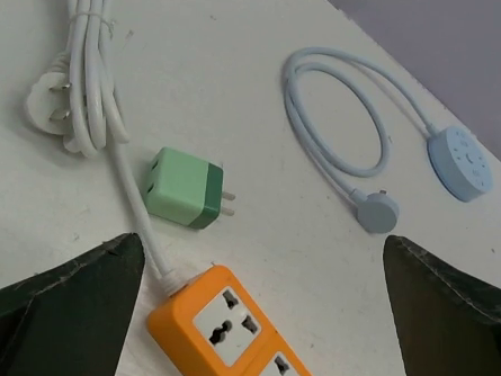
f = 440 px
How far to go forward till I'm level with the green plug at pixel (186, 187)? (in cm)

9.8 centimetres more.

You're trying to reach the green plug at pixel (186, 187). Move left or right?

Left for the green plug at pixel (186, 187).

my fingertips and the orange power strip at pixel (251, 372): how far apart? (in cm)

Distance is 12.5 centimetres.

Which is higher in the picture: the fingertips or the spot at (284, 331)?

The fingertips are higher in the picture.

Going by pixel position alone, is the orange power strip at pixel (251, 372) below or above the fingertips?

The orange power strip at pixel (251, 372) appears below the fingertips in the shot.

